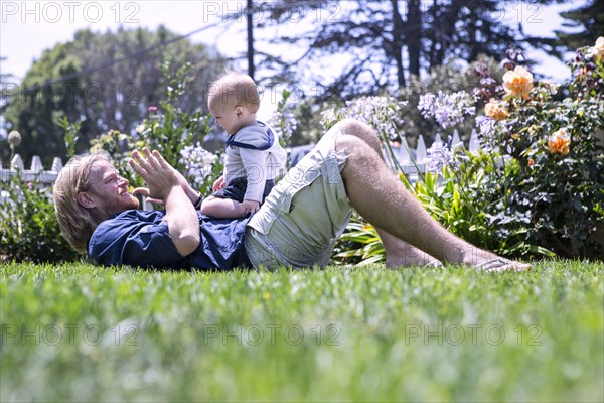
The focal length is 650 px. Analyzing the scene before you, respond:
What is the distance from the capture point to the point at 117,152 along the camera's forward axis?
675cm

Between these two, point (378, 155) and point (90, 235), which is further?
point (90, 235)

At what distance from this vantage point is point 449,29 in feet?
65.9

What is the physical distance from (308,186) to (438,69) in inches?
552

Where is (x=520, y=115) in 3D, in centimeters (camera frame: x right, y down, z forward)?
(154, -61, 460)

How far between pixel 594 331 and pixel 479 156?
3934mm

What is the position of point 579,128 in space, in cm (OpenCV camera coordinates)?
(187, -49, 440)

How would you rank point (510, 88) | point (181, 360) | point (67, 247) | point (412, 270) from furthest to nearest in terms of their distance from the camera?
1. point (67, 247)
2. point (510, 88)
3. point (412, 270)
4. point (181, 360)

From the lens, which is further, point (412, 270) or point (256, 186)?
point (256, 186)

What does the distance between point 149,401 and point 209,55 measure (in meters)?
29.9

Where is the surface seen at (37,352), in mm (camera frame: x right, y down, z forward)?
(-487, 278, 1203)

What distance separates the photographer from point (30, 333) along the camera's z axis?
1.37 metres

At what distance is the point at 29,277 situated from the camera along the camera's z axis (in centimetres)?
232

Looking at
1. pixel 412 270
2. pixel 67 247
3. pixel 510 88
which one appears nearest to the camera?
pixel 412 270

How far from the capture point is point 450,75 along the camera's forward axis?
15.8 meters

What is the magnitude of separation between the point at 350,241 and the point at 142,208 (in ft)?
8.17

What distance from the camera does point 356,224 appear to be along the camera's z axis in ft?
17.6

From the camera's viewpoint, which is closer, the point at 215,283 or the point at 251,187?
the point at 215,283

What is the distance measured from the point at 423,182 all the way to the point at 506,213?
1.25m

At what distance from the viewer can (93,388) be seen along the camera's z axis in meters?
1.02

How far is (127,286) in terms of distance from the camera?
187 centimetres

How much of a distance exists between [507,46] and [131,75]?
1577cm

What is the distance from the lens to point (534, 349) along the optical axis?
3.94 feet
